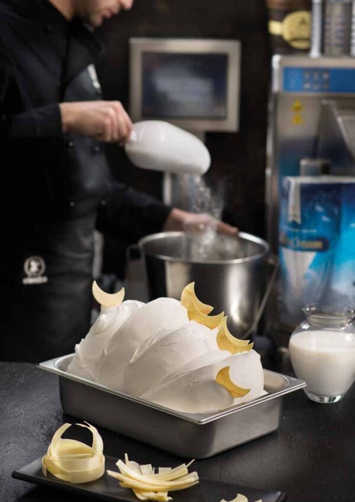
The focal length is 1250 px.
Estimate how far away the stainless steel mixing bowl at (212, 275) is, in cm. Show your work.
Endpoints: (145, 273), (268, 273)
Actual size ≈ 27.5 cm
Size in pixels = 268 − 145 = 123 px
Distance from the camera = focal length × actual size / size in pixels = 1250 × 27.5 / 123 = 279.5 cm
